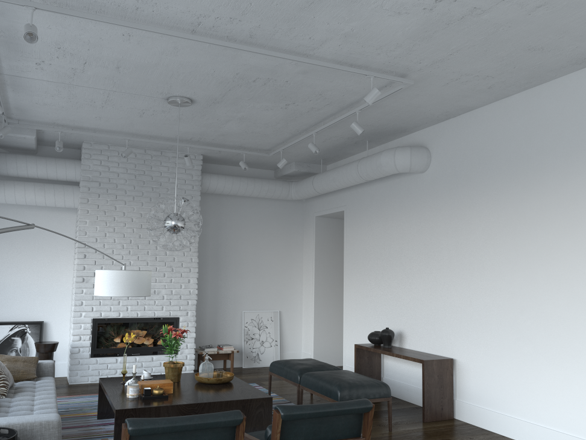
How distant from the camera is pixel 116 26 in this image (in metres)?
3.89

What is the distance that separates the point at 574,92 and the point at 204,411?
410 cm

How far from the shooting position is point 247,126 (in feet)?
21.0

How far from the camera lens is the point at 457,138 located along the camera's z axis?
585 centimetres

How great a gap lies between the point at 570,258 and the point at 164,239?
3.63 meters

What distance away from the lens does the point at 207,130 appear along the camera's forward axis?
6.63 meters

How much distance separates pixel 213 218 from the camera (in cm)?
852

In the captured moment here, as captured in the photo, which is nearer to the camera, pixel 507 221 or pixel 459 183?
pixel 507 221

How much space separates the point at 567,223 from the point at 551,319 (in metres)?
0.84

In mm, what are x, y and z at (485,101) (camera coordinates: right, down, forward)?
(1934, -1187, 5385)

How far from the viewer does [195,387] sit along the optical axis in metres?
4.94

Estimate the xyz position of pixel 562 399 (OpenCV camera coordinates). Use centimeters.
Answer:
(226, 150, 450)

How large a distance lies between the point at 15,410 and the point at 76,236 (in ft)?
12.1

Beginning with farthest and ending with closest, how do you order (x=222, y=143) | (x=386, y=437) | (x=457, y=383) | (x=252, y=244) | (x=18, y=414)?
(x=252, y=244) > (x=222, y=143) > (x=457, y=383) > (x=386, y=437) > (x=18, y=414)

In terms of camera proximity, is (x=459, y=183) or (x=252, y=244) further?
(x=252, y=244)

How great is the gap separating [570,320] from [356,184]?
378cm

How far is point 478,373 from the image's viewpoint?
5361mm

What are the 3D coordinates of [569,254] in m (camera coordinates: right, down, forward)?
(2.33, 0.29, 4.52)

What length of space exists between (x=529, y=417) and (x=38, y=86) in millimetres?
5507

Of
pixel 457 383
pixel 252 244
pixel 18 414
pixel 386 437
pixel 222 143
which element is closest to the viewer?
pixel 18 414

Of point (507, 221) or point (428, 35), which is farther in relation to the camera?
point (507, 221)

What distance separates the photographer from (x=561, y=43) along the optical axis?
404 centimetres

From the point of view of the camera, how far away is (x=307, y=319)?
888 cm
